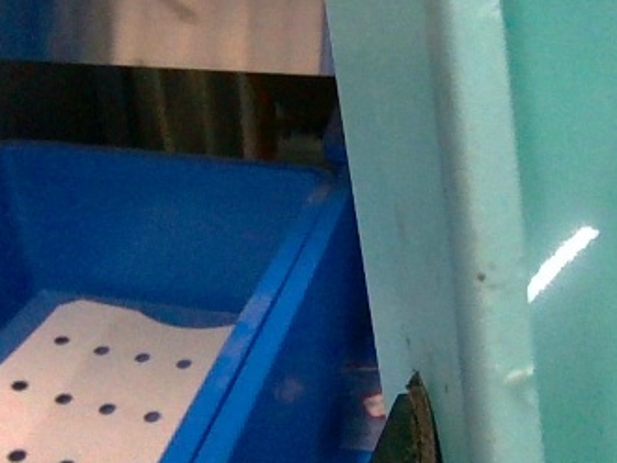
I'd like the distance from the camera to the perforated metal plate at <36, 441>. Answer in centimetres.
Approximately 52.7 centimetres
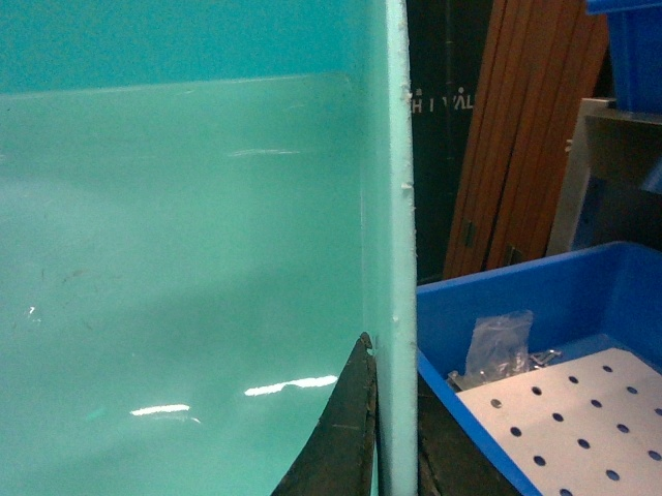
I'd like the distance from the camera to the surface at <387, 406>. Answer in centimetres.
Approximately 7.6 centimetres
